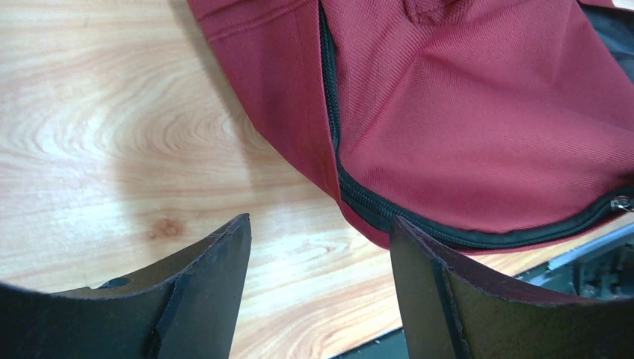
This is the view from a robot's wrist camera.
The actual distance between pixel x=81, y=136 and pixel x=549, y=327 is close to 184 mm.
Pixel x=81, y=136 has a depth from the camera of 150 mm.
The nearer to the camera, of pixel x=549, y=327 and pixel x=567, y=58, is pixel x=549, y=327.
